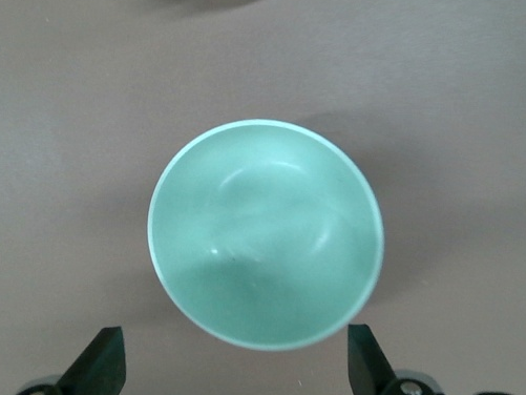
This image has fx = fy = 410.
(1) Please check if the fingers are aligned to the green bowl near (x=266, y=233) within 3.5 centimeters.
Solution: Yes
(2) What's the forward offset of the green bowl near (x=266, y=233) from the fingertips along the tool axis?
Solution: Around 11.7 centimeters forward.
